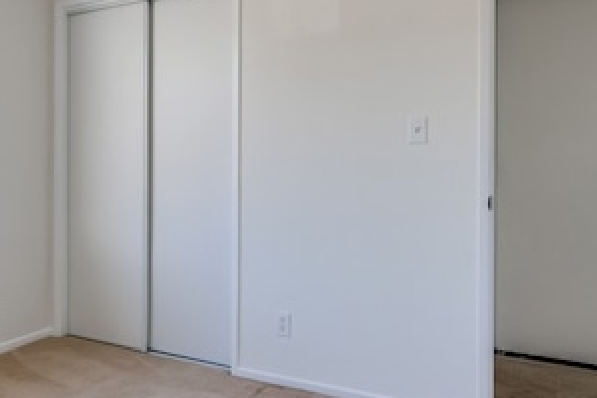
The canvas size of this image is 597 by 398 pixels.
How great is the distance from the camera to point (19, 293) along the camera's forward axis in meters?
3.43

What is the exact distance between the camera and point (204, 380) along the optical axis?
9.96 ft

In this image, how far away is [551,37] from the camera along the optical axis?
11.6ft

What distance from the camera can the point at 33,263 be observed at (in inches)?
139

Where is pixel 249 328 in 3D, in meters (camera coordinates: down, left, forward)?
(0.67, 0.28, 3.10)

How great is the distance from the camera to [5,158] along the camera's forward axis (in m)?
3.27

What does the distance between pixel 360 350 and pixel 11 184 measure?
2.21 metres

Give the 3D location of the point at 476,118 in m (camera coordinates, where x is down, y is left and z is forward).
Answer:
(-0.35, -0.73, 2.58)

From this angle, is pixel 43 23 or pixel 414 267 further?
pixel 43 23

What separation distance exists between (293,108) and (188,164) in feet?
2.52

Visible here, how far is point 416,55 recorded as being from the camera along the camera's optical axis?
8.72 feet

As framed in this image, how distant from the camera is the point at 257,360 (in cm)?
309

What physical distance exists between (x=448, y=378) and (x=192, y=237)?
4.92 feet

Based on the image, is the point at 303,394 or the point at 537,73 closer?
the point at 303,394

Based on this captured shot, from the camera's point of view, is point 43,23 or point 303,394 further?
point 43,23

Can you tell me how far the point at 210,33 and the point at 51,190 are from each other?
148cm

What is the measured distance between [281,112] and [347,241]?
2.35ft

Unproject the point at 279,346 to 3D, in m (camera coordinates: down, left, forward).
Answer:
(0.74, 0.12, 3.04)

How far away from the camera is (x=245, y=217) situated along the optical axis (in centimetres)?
307

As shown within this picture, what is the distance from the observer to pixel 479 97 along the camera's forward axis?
256 centimetres

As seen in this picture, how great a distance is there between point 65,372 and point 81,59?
1.88 metres
